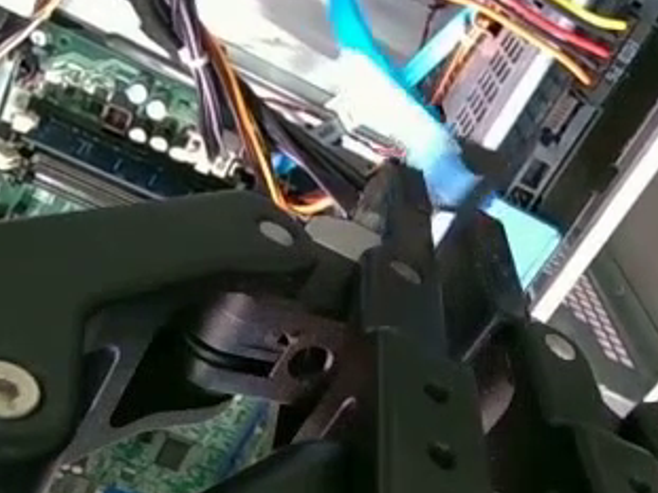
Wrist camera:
camera-to-point [553, 299] distance	239 millimetres.
point [134, 185] depth value	344 millimetres.
point [354, 392] z distance from camera	96 millimetres.
Distance (point [271, 257], point [134, 185])	246 millimetres.
camera proximity point [362, 157] vs point [271, 257]	Point [271, 257].
extra camera distance point [202, 75] compared to point [515, 293]	158 millimetres.
